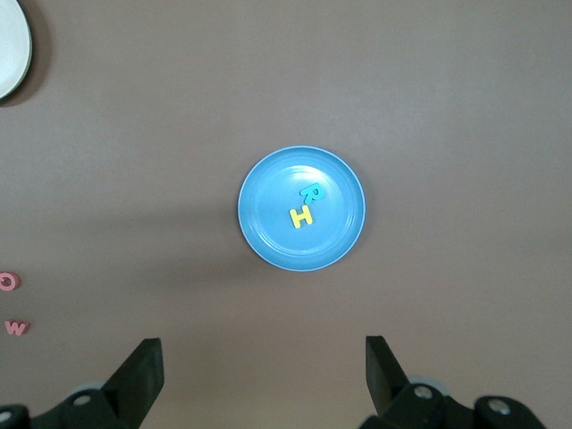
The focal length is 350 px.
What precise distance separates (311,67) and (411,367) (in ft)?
1.735

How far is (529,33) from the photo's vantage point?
509mm

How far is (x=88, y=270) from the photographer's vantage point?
59.0 cm

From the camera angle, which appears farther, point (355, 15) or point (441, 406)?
point (355, 15)

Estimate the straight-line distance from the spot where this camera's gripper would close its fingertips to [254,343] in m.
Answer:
0.469

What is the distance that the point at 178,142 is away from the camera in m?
0.551

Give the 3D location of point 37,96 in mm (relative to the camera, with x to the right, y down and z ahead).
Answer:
(-401, -192, 547)

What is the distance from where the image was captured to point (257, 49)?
52.6 cm

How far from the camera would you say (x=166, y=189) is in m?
0.564

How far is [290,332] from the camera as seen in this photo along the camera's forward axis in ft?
1.952

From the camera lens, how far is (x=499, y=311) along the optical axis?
578 millimetres

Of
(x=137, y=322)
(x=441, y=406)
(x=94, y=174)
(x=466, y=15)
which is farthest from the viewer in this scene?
(x=137, y=322)

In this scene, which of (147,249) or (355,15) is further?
(147,249)

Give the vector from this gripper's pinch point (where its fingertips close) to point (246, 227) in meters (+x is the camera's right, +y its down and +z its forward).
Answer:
(-0.055, -0.042, 0.384)

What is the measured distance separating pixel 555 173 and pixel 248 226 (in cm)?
49.2

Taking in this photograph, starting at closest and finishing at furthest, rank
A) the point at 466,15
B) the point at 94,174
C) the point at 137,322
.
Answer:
the point at 466,15 < the point at 94,174 < the point at 137,322

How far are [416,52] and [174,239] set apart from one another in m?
0.481

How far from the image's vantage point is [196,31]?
0.524 meters

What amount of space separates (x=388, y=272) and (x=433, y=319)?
0.115 m

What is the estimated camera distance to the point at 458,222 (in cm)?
55.6

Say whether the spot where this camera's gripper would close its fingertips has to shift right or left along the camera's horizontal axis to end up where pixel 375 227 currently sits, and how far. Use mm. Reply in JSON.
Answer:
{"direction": "right", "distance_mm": 153}

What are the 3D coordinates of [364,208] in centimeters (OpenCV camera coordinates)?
(11.7, -1.1, 53.3)

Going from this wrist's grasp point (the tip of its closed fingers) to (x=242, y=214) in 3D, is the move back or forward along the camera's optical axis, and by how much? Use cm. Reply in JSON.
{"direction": "forward", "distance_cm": 38.1}

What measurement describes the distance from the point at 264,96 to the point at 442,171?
305mm

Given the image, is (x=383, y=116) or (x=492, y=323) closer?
(x=383, y=116)

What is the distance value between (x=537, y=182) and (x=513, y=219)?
0.220 ft

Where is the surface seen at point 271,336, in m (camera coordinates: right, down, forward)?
(-0.029, 0.209, 0.598)
